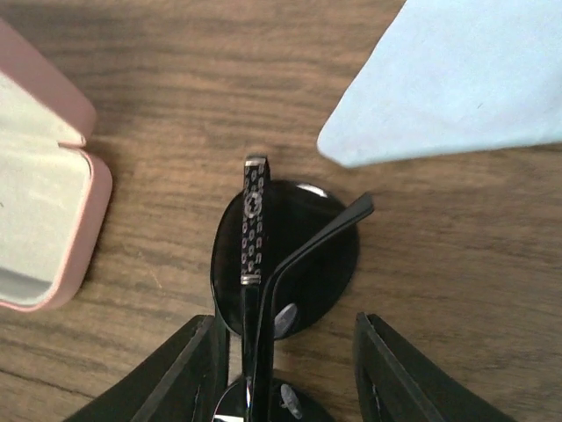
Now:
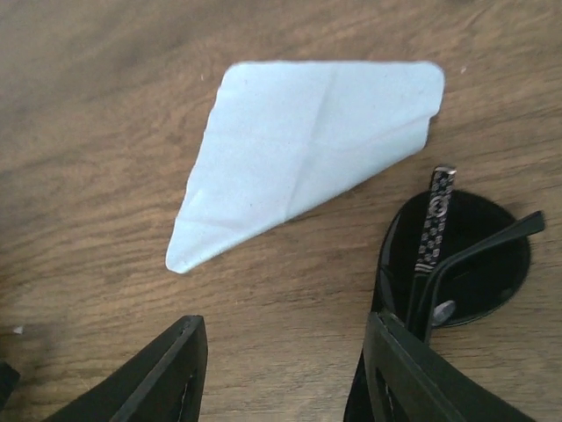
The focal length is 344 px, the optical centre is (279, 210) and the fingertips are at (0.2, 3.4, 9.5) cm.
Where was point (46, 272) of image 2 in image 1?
[109, 102]
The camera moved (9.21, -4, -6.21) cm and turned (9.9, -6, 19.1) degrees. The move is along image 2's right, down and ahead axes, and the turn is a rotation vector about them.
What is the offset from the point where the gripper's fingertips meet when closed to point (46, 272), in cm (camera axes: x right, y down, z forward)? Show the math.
Match in image 1: (109, 102)
Lens distortion: small
Corrected for the turn = (109, 102) rotated by (-9.9, 6, -19.1) degrees = (140, 218)
Shift in x = 140 - 46 = 94 px
Pixels from centre = 140 - 279 = -139 px
Depth = (focal length × move right - pixels from centre × move ahead) / shift = (344 × 9.21 - (-139) × (-6.21)) / 94 = (3168.24 - 863.19) / 94 = 2305.05 / 94 = 24.5 cm
Right of the camera ≈ -16.8 cm
Down from the camera ≈ 4.4 cm
Offset = (right, down, depth) - fingertips = (-16.8, 4.4, 24.5) - (0.2, 3.4, 9.5) = (-17.0, 1.0, 15.0) cm
Between the fingers? no
